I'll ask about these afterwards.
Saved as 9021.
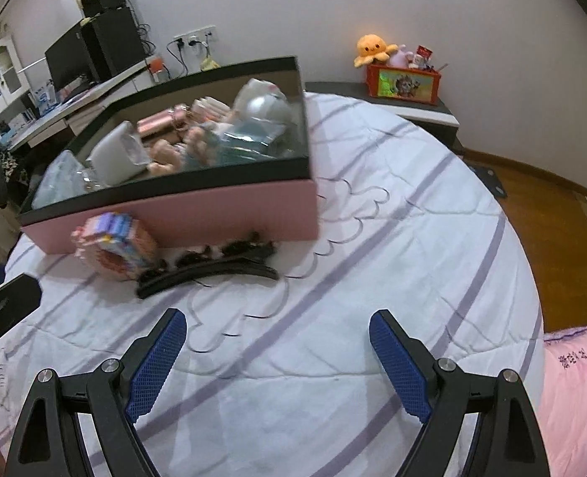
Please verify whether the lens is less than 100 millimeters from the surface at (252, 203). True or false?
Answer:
false
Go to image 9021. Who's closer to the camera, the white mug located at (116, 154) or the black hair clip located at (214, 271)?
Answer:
the black hair clip
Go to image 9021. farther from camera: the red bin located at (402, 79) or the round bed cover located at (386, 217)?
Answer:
the red bin
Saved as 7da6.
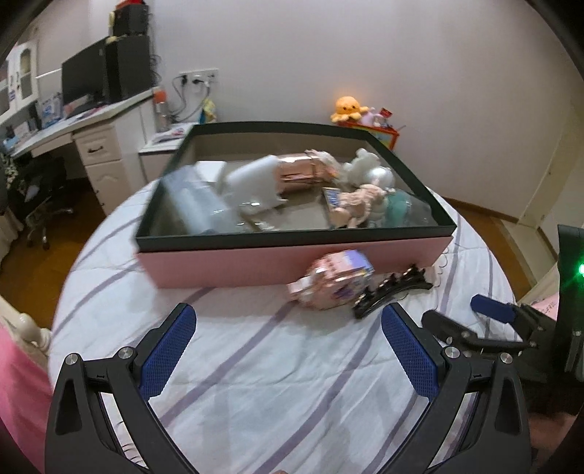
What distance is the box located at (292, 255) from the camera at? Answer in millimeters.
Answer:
158 millimeters
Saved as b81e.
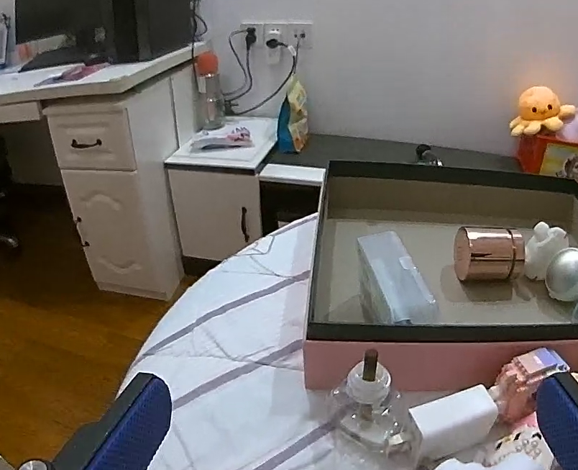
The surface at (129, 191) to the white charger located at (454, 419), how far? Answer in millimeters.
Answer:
1152 millimeters
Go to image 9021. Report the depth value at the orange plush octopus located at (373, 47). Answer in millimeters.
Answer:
824 millimeters
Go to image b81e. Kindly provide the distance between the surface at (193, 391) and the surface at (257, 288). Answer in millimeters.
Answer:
113 millimeters
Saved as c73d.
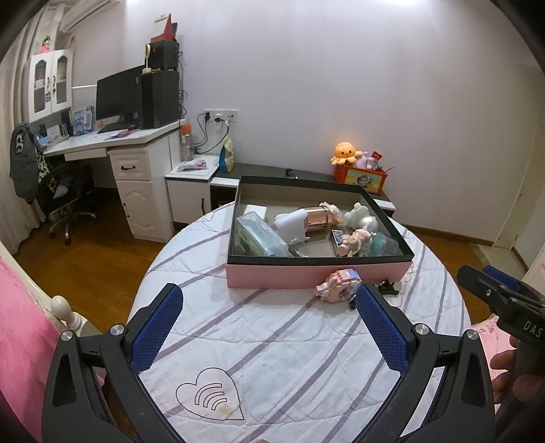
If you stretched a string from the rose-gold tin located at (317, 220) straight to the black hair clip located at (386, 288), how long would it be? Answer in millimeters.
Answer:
162 millimeters
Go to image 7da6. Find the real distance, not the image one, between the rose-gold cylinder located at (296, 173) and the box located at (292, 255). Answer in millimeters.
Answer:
113 millimeters
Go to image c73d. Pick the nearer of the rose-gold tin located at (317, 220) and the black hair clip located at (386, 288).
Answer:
the black hair clip
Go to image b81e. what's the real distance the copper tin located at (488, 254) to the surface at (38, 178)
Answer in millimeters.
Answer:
2244 millimeters
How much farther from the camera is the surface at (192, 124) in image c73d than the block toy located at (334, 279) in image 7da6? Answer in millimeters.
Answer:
1183 millimeters
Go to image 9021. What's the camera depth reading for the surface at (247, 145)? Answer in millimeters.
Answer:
138 millimeters
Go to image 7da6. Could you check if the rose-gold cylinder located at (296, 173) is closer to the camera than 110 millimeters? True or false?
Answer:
false
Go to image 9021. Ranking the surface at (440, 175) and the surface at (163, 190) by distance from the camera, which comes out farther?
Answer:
the surface at (440, 175)
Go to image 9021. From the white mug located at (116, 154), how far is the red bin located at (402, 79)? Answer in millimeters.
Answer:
1112 millimeters
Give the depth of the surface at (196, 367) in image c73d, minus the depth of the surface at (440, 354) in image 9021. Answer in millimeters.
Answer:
69 millimeters
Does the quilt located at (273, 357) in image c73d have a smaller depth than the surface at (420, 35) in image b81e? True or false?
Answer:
true
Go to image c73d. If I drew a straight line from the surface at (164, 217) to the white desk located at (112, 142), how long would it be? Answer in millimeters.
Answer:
587 millimeters
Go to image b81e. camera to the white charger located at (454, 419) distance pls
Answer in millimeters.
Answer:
214 millimeters
